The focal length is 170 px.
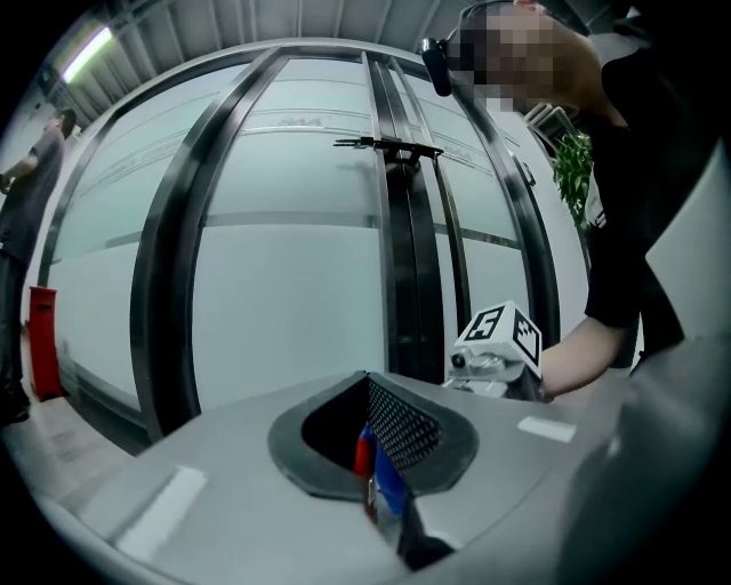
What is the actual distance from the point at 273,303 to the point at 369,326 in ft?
0.912

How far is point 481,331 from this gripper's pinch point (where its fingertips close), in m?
0.142

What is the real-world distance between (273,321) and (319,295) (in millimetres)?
147

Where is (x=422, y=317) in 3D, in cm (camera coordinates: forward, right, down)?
(52.8, 17.9, 8.4)

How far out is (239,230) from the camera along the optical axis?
0.448m

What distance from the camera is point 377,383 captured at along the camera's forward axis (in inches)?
3.76

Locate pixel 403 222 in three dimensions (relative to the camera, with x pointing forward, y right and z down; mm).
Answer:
(564, 132, -237)

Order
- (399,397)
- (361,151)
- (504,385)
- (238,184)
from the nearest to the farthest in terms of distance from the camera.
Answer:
(399,397)
(504,385)
(238,184)
(361,151)

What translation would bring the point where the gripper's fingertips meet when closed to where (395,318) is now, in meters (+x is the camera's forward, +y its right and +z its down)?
(0.341, 0.073, 0.020)

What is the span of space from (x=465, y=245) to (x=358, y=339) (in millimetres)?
552

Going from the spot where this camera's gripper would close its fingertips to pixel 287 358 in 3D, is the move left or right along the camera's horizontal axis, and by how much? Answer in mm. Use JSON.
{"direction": "left", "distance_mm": 221}

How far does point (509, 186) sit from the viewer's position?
2.580 feet

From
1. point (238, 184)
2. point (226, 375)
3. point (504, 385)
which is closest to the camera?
point (504, 385)

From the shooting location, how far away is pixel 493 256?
0.662 metres

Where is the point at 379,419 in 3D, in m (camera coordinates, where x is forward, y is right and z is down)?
(0.089, 0.009, 0.078)

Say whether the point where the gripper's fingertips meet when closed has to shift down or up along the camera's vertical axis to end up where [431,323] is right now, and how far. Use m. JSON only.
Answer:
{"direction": "down", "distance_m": 0.054}

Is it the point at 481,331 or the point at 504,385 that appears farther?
the point at 481,331

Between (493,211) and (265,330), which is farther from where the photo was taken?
(493,211)

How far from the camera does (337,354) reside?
460 mm

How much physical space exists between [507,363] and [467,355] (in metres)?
0.047

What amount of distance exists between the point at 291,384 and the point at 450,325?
1.751 ft

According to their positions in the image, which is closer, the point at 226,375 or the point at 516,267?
the point at 226,375

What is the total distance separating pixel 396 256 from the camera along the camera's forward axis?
53.8 centimetres

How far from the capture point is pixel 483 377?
0.143m

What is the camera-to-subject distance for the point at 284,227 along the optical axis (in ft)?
1.578

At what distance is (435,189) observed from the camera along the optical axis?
2.091 feet

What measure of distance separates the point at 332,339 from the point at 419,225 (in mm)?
478
